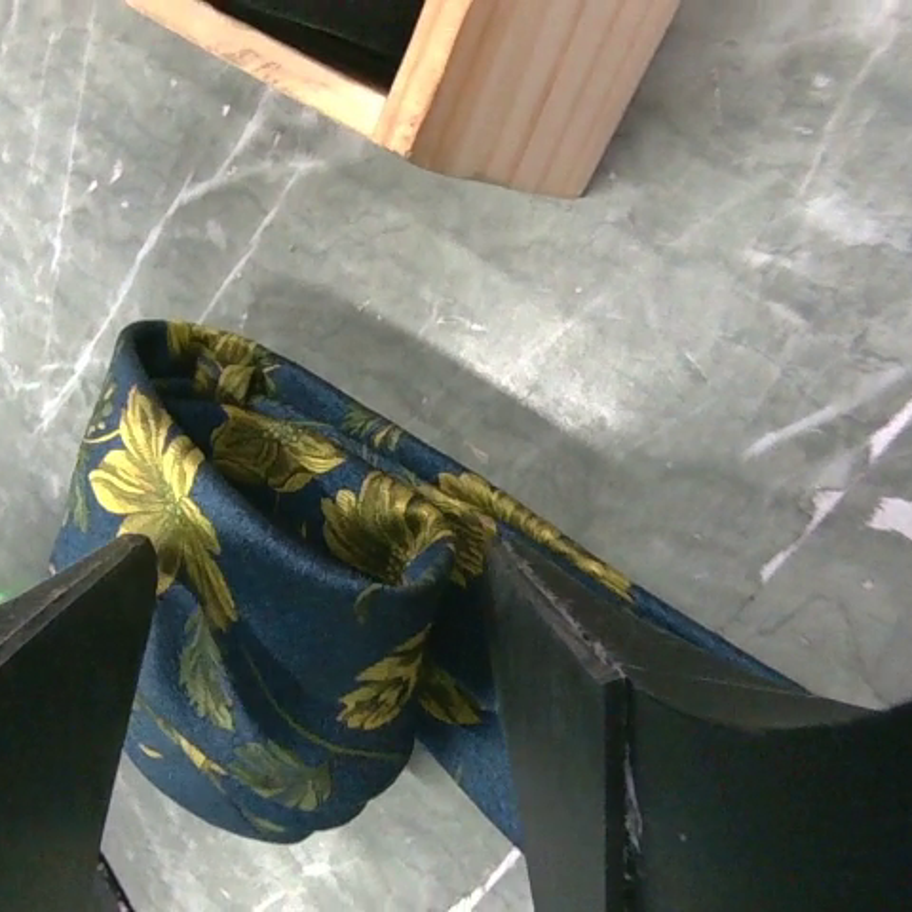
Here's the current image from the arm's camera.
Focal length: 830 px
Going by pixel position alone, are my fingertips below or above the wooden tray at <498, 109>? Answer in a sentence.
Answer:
The fingertips appear below the wooden tray at <498, 109> in the frame.
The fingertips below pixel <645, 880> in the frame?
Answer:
No.
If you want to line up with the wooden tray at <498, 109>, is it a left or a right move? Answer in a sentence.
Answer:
To line up with the wooden tray at <498, 109>, the gripper must shift right.
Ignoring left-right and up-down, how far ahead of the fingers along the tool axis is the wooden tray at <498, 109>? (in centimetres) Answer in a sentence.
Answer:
In the gripper's forward direction, the gap from the tips to the wooden tray at <498, 109> measures 2.5 centimetres.
